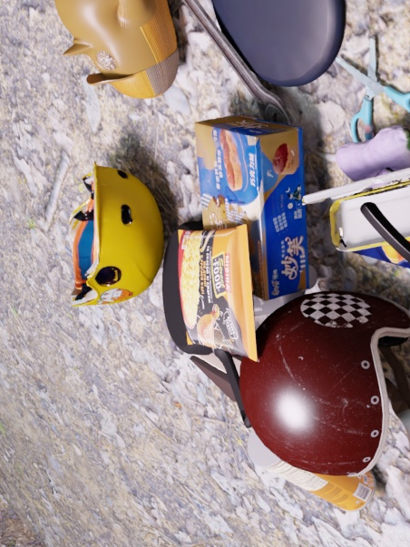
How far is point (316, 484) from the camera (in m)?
1.155
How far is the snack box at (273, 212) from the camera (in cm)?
104.5
